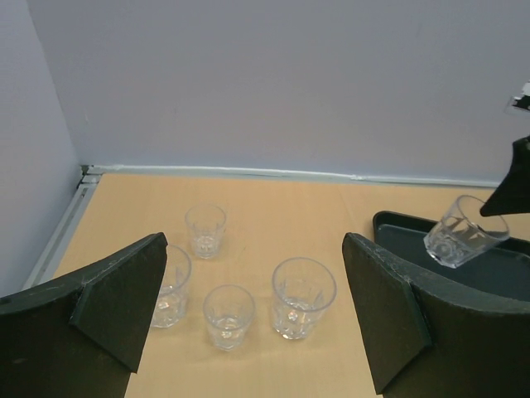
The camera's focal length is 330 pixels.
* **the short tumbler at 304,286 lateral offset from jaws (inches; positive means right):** 2
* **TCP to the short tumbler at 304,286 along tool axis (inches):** 5
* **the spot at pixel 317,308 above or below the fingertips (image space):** below
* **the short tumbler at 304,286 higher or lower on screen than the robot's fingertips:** lower
